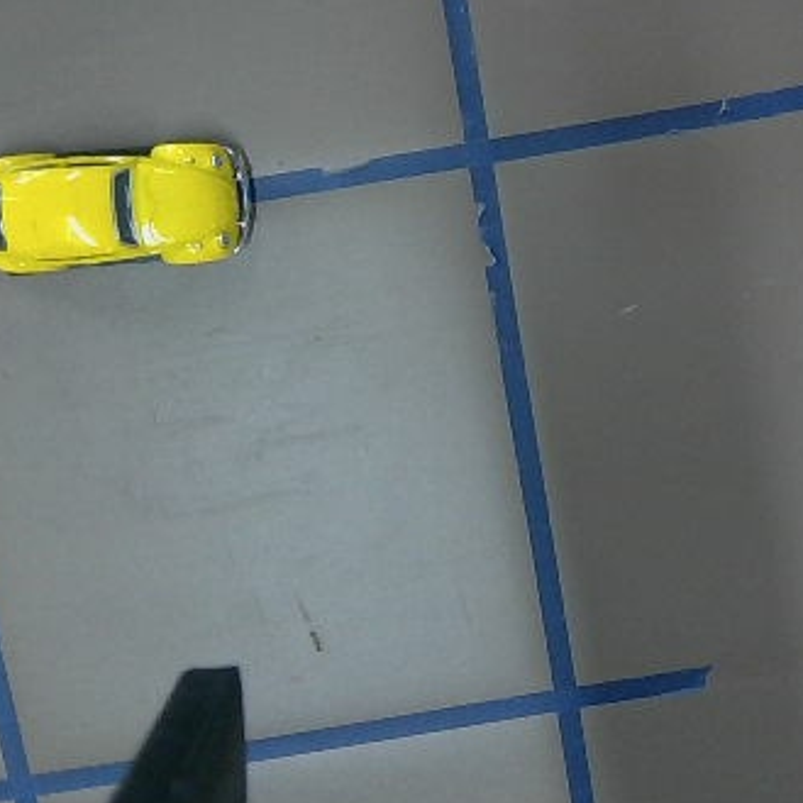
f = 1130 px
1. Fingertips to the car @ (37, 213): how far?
Approximately 33.8 centimeters.
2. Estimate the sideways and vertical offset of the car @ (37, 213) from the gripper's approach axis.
18.7 centimeters to the left / 5.6 centimeters up.
